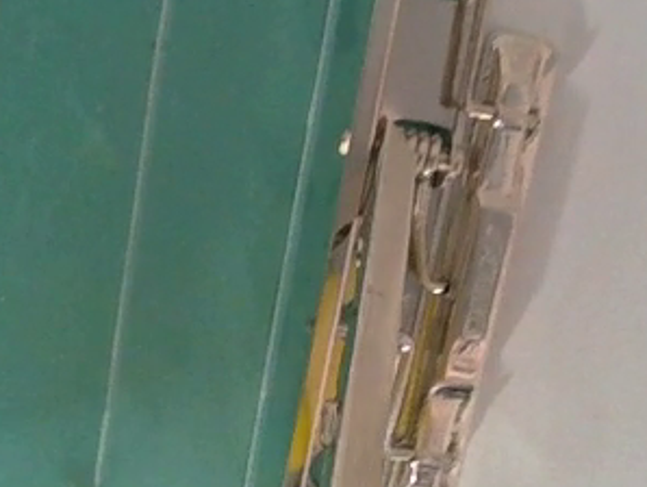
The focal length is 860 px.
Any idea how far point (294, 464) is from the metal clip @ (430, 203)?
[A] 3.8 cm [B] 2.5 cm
A
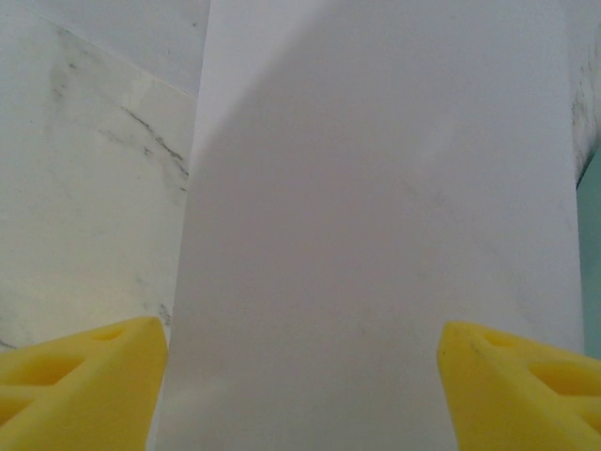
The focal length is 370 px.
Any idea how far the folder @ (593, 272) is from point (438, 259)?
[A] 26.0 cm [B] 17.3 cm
A
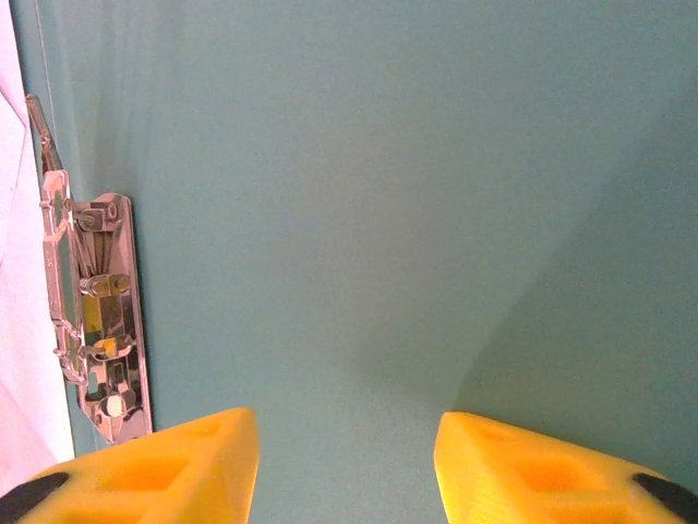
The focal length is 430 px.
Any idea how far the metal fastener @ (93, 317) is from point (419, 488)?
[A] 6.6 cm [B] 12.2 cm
B
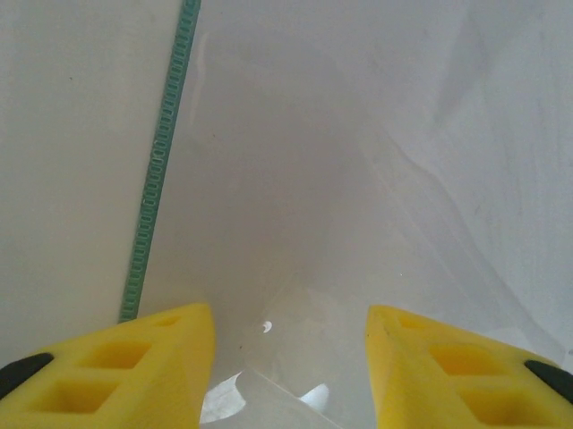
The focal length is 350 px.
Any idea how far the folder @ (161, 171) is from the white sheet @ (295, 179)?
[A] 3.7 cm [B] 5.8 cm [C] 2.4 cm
A
